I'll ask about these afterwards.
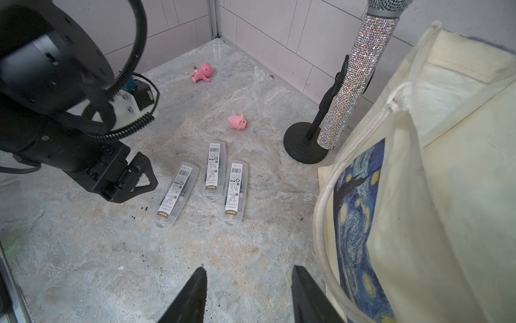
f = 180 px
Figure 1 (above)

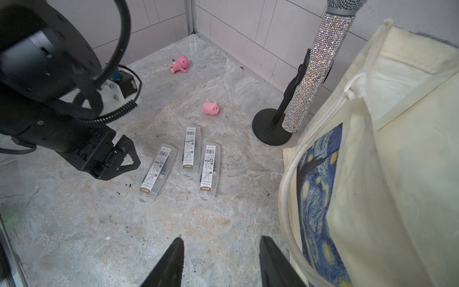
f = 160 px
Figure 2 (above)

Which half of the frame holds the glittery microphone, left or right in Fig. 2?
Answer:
right
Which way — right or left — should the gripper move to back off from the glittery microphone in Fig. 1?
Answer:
left
